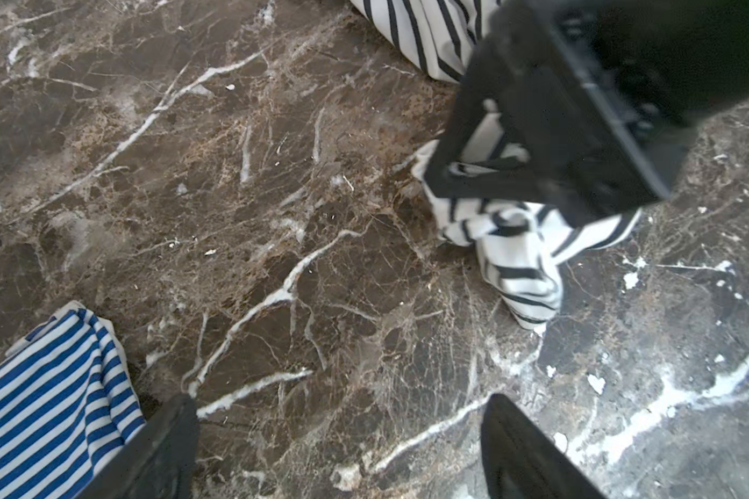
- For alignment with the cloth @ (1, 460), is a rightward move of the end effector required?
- no
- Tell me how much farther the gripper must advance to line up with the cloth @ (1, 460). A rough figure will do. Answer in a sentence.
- In the pointing direction, the distance still to close between the jaws and the cloth @ (1, 460) is 5 centimeters.
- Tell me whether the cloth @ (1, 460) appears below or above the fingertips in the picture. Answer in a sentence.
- The cloth @ (1, 460) appears below the fingertips in the picture.
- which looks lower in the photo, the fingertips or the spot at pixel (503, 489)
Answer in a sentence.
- In the photo, the spot at pixel (503, 489) appears lower than the fingertips.
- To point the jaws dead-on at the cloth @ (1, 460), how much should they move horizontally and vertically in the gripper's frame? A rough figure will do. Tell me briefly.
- It's 18 centimeters to the left and 11 centimeters down.
